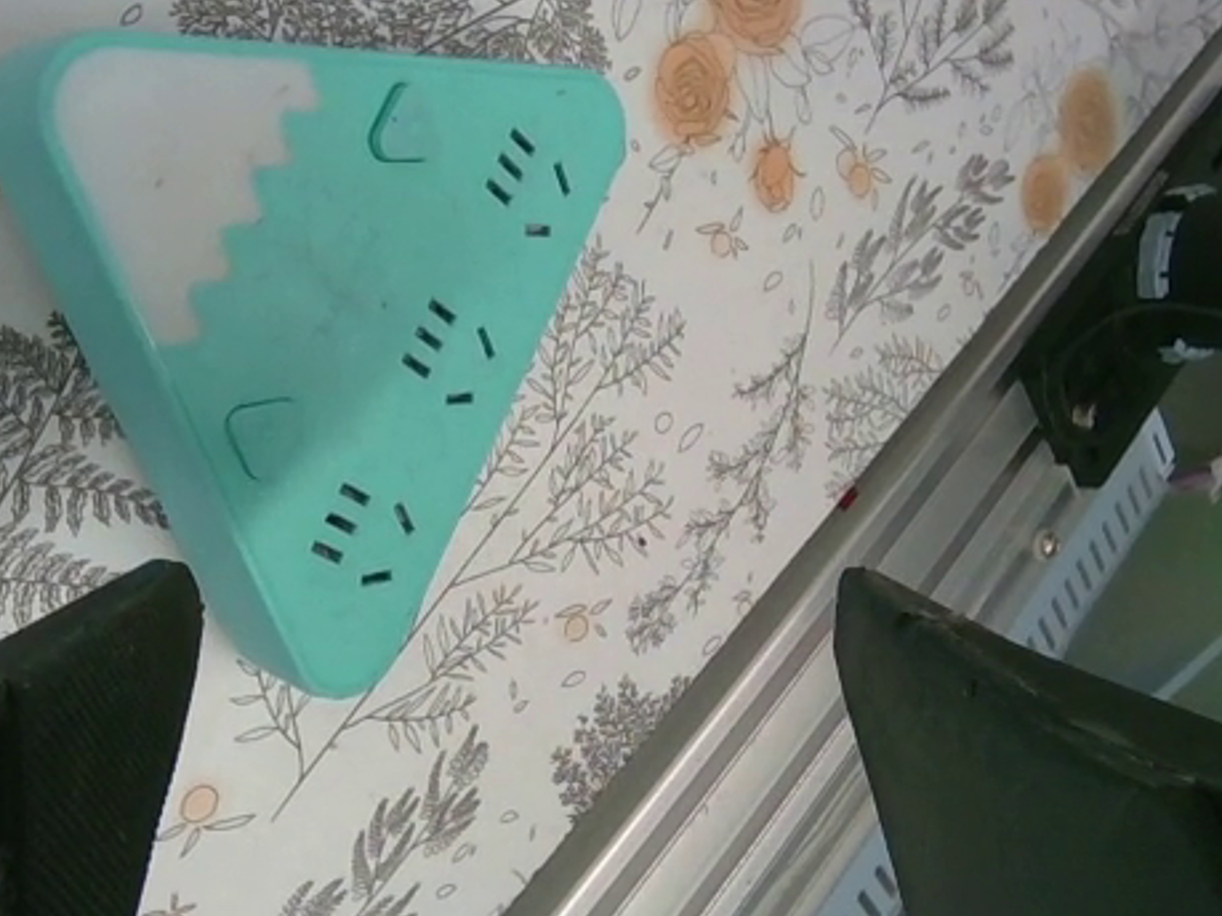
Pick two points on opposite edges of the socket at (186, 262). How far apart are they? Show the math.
True size: about 10.7 cm
Endpoints: (1, 179), (506, 407)
Apparent size = sqrt((506 - 1)^2 + (407 - 179)^2) = 554 px
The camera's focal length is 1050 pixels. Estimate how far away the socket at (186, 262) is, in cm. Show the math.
Distance from the camera = focal length * true size / apparent size = 1050 * 10.7 / 554 = 20.3 cm
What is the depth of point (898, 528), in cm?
35.8
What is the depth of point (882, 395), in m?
0.346
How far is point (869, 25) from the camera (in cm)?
33.0
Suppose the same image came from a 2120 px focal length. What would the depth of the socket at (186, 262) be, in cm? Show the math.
Distance from the camera = focal length * true size / apparent size = 2120 * 10.7 / 554 = 40.9 cm
